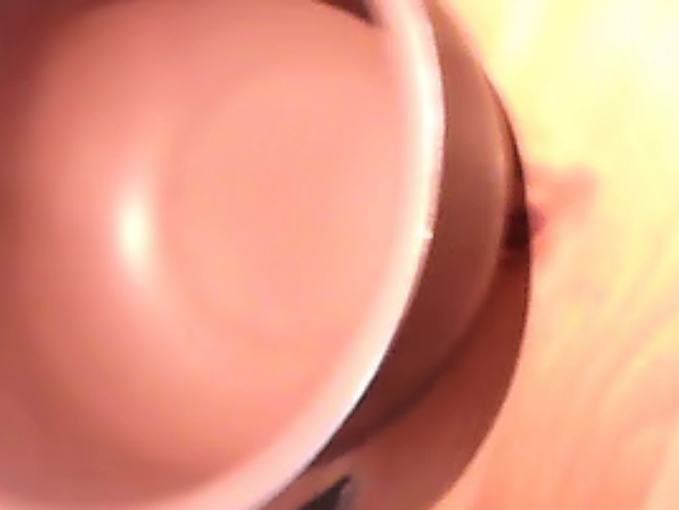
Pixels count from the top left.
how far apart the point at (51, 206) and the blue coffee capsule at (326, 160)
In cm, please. This image doesn't seem to have a blue coffee capsule in it.
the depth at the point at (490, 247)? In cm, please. It's roughly 32.2 cm from the lens.
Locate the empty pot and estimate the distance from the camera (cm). (110, 168), 37.8 cm
